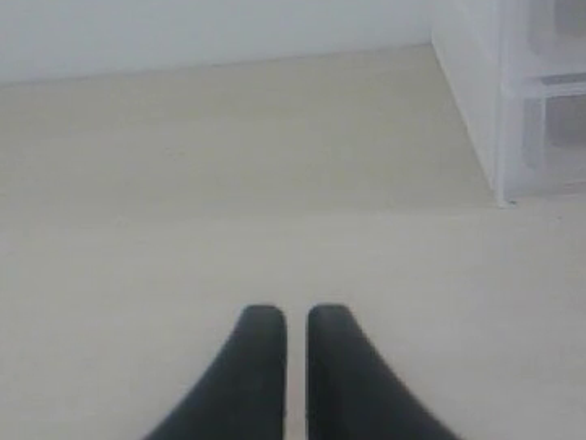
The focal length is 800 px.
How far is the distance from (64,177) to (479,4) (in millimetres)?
300

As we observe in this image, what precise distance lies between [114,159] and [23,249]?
10.8 cm

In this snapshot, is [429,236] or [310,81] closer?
[429,236]

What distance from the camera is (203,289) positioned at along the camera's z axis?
17.27 inches

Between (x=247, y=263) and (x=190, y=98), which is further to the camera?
(x=190, y=98)

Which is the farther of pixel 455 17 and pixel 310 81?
pixel 310 81

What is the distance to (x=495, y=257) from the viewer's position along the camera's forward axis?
437 mm

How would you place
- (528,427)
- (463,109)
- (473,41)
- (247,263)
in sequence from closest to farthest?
1. (528,427)
2. (247,263)
3. (473,41)
4. (463,109)

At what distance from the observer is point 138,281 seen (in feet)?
1.481

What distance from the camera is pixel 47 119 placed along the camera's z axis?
2.087 feet

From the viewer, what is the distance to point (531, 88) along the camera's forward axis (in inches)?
17.33

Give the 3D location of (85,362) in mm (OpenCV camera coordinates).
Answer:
(-103, 70, 402)

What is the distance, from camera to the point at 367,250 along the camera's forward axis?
45.2 cm

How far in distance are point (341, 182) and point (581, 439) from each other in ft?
0.753

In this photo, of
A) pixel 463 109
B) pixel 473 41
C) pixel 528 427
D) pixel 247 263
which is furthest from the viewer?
pixel 463 109

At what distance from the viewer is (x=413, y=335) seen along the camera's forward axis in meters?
0.393

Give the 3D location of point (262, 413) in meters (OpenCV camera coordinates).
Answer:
(-0.003, 0.020, 0.085)

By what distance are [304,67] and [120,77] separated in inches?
6.29

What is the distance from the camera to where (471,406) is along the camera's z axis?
1.162ft

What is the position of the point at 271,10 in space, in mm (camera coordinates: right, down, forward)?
(-18, -176, 664)

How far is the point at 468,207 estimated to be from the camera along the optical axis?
0.478 meters

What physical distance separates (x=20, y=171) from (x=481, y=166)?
31.9 centimetres

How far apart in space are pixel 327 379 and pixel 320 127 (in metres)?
0.492
